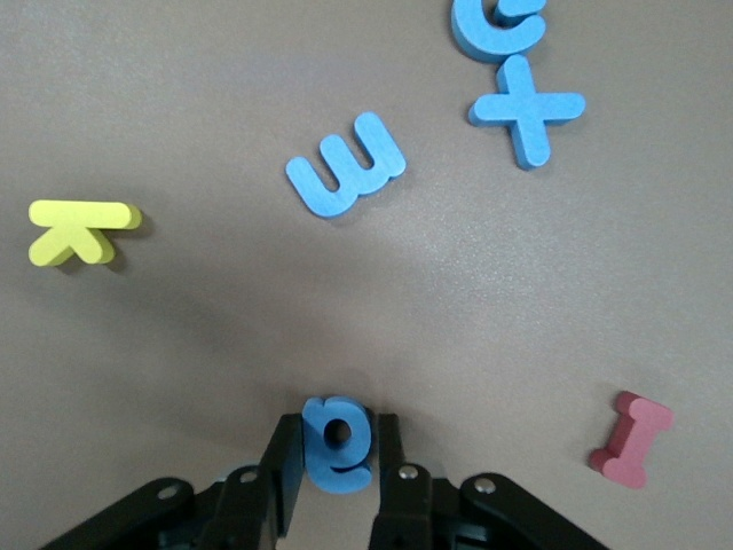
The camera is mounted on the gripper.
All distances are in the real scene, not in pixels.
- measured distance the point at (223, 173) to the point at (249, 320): 5.2 cm
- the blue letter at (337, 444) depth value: 15.8 cm
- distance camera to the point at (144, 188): 15.4 cm
